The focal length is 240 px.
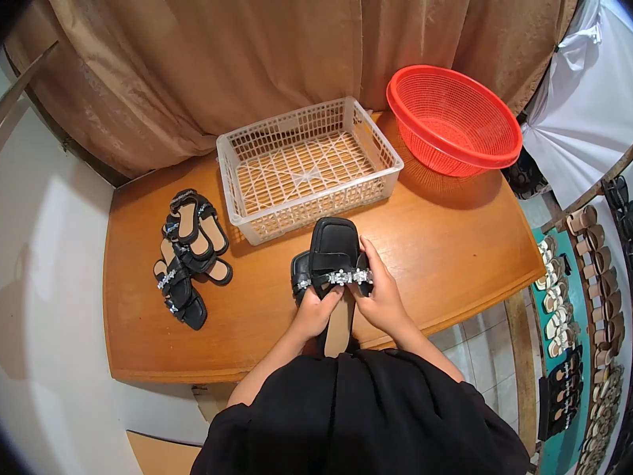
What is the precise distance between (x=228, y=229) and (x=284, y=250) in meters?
0.176

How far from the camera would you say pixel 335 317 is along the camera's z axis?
370 millimetres

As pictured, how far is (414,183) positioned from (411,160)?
0.093 m

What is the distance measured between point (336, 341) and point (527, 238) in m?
0.733

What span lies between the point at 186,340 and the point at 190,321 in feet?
0.211

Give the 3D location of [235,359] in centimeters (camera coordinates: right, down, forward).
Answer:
(-21.3, 31.5, 55.0)

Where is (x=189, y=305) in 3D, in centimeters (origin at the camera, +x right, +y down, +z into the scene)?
(-34.2, 18.4, 57.4)

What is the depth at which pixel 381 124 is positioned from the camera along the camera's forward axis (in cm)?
80.0

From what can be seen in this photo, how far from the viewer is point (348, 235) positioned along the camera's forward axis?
358mm

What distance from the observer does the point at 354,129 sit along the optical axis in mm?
742

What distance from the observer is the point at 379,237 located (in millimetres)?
641

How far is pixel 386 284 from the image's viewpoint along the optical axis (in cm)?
32.5

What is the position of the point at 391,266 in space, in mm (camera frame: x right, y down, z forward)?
(194, 76, 606)

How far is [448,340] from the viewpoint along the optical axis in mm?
1132

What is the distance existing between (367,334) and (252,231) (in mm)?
379

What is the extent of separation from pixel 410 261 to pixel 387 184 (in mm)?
216

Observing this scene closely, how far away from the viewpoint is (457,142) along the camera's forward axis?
2.467 ft

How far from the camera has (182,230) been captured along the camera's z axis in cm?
58.6
